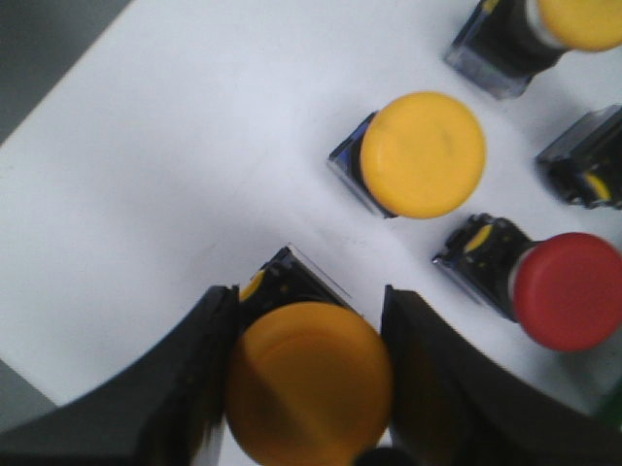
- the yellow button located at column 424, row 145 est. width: 1.5 in
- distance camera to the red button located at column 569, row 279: 5.9 in
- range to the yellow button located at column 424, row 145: 5.7 in
